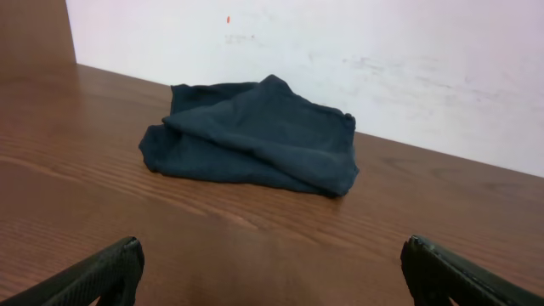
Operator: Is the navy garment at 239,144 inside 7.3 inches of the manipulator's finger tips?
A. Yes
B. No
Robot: B
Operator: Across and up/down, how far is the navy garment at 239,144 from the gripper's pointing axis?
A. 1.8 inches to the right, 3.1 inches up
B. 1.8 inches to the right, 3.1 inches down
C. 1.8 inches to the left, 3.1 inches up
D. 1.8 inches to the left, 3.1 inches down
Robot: D
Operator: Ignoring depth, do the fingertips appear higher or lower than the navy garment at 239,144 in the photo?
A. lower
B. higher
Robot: A
